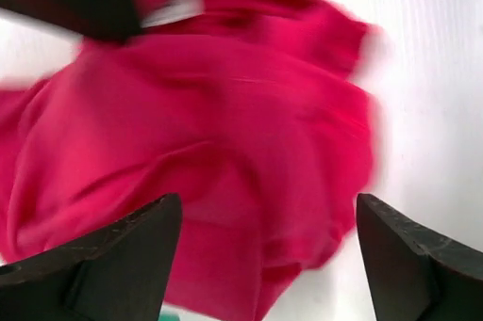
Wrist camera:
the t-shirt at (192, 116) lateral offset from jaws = Left 0.037 metres
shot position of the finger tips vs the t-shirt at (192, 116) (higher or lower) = Lower
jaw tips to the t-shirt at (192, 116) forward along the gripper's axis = 0.049 metres
